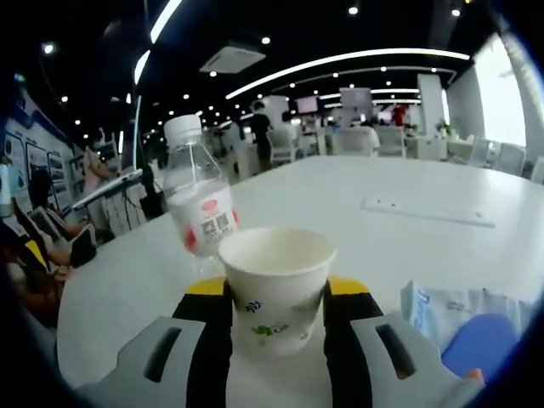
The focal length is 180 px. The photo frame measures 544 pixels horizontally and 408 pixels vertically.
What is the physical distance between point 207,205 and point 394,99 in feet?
19.89

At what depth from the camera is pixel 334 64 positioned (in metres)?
3.54

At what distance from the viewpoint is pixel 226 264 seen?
0.276 ft

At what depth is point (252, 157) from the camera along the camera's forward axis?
3.89m

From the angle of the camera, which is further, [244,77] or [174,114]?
[174,114]

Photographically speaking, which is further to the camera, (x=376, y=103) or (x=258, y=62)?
(x=376, y=103)

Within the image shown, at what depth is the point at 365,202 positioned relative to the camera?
1.086 feet

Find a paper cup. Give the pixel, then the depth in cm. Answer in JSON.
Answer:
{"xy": [276, 285], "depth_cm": 7.5}

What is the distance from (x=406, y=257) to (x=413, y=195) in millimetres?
227

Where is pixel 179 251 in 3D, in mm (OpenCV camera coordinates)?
(-162, 85, 265)

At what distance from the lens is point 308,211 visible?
1.117ft

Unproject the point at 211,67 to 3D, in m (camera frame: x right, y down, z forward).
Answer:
(-1.188, -2.444, 2.502)

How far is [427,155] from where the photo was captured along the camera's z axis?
1.93 m

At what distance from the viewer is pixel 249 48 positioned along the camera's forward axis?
223.7 centimetres

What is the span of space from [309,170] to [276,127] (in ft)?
7.93

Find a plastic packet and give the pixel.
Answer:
(463, 306)

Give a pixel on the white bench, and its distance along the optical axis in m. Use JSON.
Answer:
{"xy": [408, 246], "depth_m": 0.183}

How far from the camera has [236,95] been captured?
4.49m

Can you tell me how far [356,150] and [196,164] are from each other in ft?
7.64

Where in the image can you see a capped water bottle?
(200, 200)

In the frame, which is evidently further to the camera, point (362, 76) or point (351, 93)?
point (362, 76)
